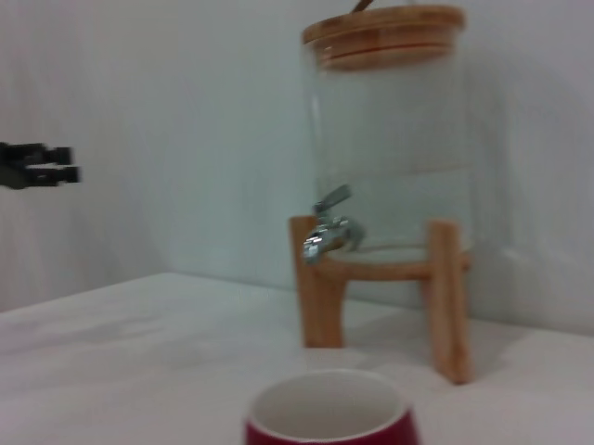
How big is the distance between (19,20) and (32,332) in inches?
35.61

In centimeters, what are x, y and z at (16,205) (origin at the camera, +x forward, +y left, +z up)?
(154.6, 78.2, 5.5)

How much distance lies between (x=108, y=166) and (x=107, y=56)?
0.221m

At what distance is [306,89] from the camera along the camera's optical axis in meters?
0.532

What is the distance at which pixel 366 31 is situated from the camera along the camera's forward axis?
1.565 ft

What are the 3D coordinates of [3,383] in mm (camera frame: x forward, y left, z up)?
(574, 304, -160)

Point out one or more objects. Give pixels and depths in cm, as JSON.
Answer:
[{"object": "cup", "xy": [329, 418], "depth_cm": 31.3}, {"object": "faucet", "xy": [329, 227], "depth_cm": 50.3}]

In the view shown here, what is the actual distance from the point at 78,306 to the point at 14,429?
1.396 feet

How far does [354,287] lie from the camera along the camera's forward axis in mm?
794

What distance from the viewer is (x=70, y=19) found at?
1.167 meters

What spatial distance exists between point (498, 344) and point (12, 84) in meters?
1.346

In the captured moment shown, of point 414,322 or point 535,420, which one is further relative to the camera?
point 414,322

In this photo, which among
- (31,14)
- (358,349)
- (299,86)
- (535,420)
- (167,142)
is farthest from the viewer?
(31,14)

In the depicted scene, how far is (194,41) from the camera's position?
35.93 inches

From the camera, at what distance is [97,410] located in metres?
0.493

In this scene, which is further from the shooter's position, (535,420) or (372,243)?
(372,243)

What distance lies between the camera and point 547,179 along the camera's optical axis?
0.575 m

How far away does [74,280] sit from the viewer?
1.380 m
